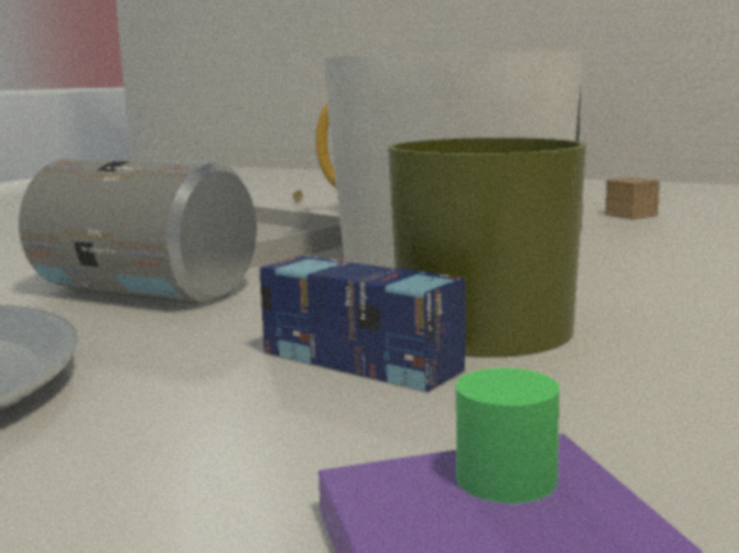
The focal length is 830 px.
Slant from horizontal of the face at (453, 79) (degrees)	86
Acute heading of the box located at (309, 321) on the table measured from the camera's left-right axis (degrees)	37
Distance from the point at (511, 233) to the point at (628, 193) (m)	0.35
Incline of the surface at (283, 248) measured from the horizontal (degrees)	90
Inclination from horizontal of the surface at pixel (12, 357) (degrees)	0
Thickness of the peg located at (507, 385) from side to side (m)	0.03
